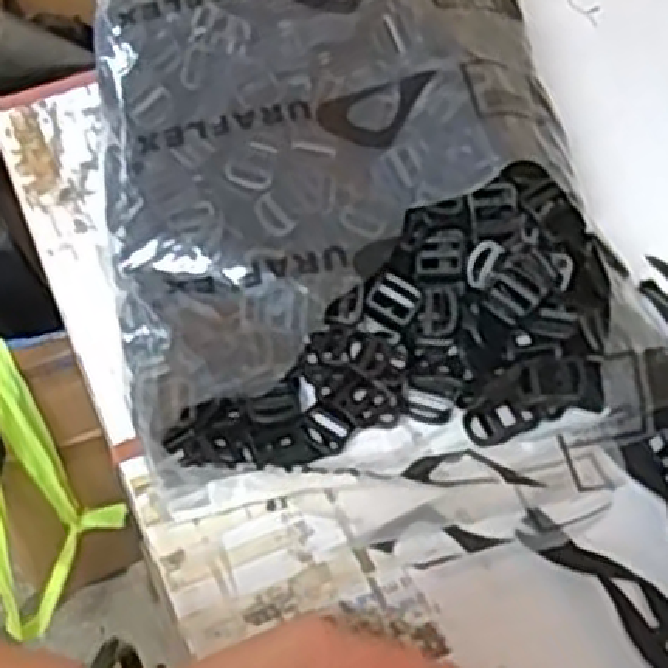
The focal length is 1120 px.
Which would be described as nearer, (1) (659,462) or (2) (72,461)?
(1) (659,462)

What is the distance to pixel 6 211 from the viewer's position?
1062mm

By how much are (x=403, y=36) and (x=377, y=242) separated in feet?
0.436

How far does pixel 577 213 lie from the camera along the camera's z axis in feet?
1.974

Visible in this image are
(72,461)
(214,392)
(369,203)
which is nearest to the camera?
(214,392)

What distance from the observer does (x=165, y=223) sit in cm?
59.6

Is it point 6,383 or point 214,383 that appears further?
point 6,383

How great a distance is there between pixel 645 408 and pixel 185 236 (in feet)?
0.818

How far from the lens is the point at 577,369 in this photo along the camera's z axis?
572 mm

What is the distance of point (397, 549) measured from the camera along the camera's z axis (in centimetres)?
53.3

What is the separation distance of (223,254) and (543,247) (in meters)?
0.169

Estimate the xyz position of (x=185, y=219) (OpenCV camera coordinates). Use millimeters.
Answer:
(-80, -62, 596)

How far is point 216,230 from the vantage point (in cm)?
59.5

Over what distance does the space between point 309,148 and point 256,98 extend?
0.042m

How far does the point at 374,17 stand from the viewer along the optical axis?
639 mm

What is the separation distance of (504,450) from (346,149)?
18.6 centimetres

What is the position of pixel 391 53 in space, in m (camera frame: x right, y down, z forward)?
(0.032, -0.159, 0.632)

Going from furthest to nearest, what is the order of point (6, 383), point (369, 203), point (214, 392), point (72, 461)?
point (72, 461)
point (6, 383)
point (369, 203)
point (214, 392)

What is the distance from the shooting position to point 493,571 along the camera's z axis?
20.80 inches

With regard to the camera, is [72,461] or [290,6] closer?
[290,6]

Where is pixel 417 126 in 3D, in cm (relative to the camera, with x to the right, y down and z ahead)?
(4.6, -11.4, 61.5)

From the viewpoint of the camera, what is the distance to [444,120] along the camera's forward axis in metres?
0.615

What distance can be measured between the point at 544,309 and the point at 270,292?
5.60 inches
